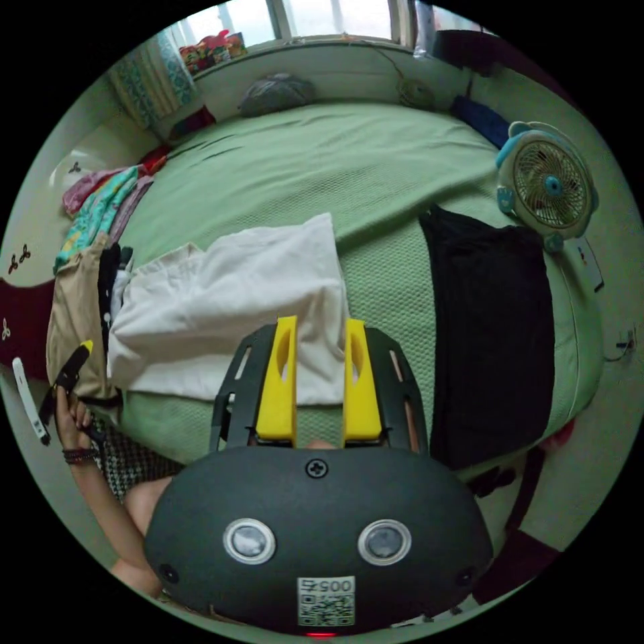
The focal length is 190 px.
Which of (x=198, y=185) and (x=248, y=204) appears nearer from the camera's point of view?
(x=248, y=204)

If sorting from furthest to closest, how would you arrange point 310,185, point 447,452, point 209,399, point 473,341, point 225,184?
point 225,184
point 310,185
point 209,399
point 473,341
point 447,452

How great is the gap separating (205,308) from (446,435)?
40.9 centimetres

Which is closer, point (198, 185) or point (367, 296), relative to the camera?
point (367, 296)

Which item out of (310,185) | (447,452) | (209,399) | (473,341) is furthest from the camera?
(310,185)

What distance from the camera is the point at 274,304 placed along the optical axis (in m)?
0.26

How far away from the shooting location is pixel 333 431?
226 mm

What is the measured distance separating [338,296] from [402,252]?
0.14m

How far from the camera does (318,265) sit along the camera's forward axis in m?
0.27

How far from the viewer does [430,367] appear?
0.778 feet

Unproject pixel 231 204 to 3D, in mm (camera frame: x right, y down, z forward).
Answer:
(-220, -287, 356)

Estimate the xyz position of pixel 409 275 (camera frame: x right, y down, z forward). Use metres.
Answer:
(0.133, -0.079, 0.269)

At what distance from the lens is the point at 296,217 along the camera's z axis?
0.33 m

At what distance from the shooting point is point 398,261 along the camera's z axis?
27.8 centimetres

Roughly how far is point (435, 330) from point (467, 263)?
0.13 meters

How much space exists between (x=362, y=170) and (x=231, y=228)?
327 mm

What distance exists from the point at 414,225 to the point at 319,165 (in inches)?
11.48

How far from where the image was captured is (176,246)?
337 mm

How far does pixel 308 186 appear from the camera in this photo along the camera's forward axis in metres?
0.34

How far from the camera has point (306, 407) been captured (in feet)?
0.79

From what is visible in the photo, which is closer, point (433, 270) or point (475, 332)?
point (475, 332)

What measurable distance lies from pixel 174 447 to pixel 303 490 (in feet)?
1.36

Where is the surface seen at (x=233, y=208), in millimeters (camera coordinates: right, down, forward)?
(-205, -266, 349)
